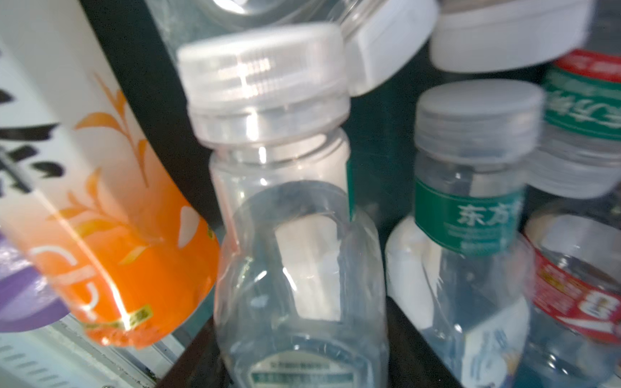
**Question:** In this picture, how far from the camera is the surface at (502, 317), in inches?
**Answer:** 4.3 in

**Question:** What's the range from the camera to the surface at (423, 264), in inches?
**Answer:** 4.9 in

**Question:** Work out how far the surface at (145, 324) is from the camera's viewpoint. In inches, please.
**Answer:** 3.7 in

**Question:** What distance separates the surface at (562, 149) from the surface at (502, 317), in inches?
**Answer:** 2.8 in

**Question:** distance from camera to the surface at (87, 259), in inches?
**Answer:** 3.1 in

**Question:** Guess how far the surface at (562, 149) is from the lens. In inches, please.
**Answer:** 4.1 in

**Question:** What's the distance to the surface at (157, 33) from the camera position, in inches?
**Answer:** 3.6 in

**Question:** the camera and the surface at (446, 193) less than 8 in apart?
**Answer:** Yes

